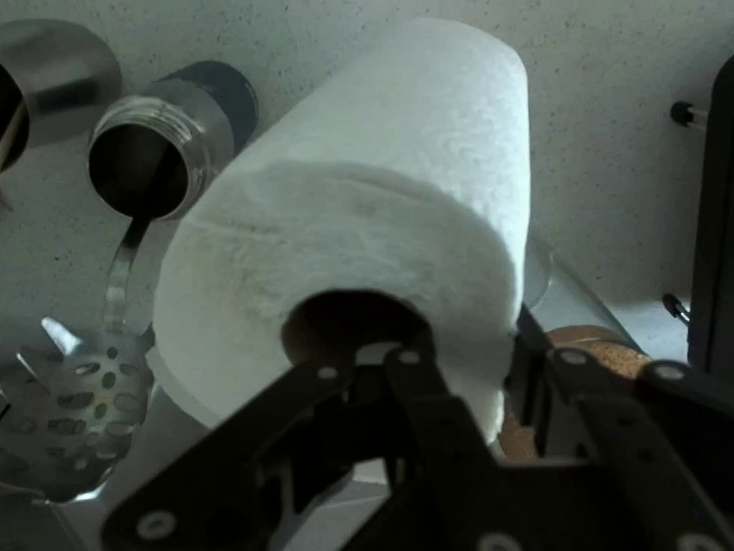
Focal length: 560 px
<question>Which is at less depth: the roll located at (359, 190) or the jug located at (62, 78)?
(A) the roll
(B) the jug</question>
<answer>A</answer>
<question>What depth does the camera see the surface at (649, 488) at?
(A) 1.6 inches
(B) 3.2 inches</question>
<answer>B</answer>
<question>What is the depth value of the jar located at (589, 331)?
(A) 29.5 inches
(B) 14.3 inches</question>
<answer>B</answer>
<question>I'm wondering how far the jug located at (62, 78) is from the roll located at (359, 190).
(A) 26.0 inches
(B) 12.8 inches</question>
<answer>B</answer>
<question>Based on this photo, what's the distance between the jar located at (589, 331) and the surface at (681, 141)?
(A) 5.8 inches
(B) 9.8 inches
(C) 28.0 inches
(D) 16.6 inches</question>
<answer>B</answer>
<question>Is the gap between the camera and the surface at (292, 41) smaller than 7.5 inches?
(A) No
(B) Yes</question>
<answer>A</answer>
<question>What is the distance between the camera and the surface at (508, 497)?
(A) 3.1 inches
(B) 4.6 inches</question>
<answer>A</answer>
